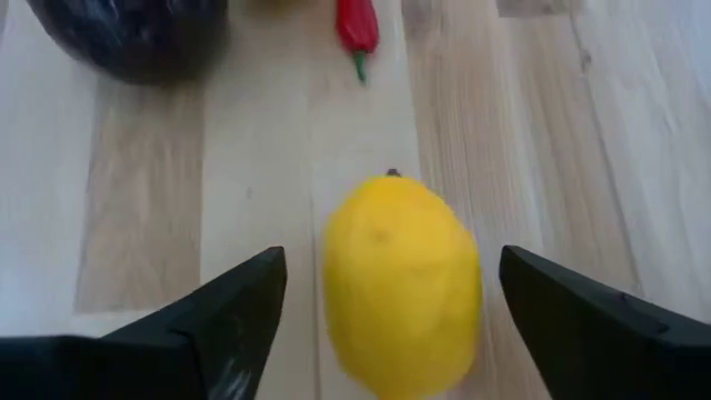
fingers to the small red chili how far
Options: 8.5 in | 4.0 in | 38.0 in | 18.0 in
=> 4.0 in
Is the lemon positioned less than 0.3 in from the arm's fingertips?
Options: No | Yes
=> No
